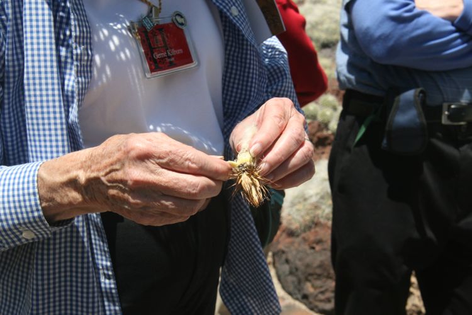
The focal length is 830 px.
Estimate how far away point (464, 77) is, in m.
1.755
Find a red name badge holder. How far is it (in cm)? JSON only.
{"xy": [163, 44], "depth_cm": 134.6}
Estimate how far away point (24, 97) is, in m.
1.209
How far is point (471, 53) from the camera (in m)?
1.732
